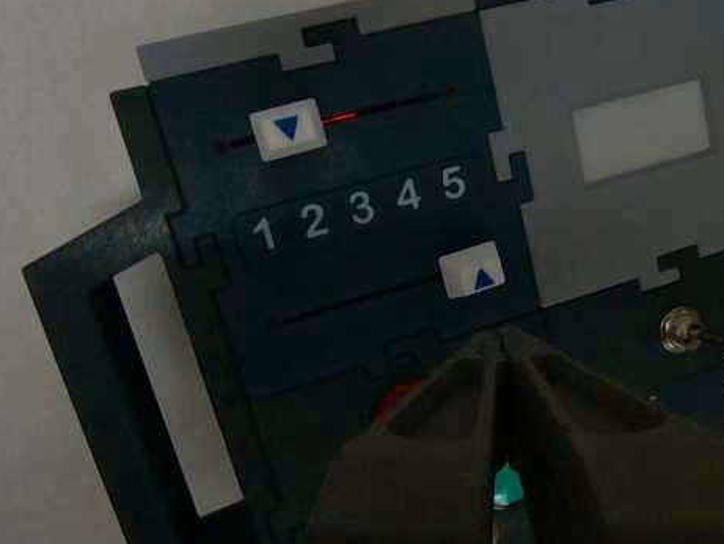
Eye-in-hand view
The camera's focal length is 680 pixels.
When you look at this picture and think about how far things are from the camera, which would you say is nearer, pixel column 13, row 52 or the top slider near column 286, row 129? top slider near column 286, row 129
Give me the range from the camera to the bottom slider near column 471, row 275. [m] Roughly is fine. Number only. 0.21
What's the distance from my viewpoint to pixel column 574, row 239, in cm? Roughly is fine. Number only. 22
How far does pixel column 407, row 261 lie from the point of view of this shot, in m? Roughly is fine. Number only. 0.22
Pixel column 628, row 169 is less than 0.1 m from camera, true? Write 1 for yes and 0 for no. 0
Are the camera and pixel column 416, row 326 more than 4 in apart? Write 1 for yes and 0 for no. 1
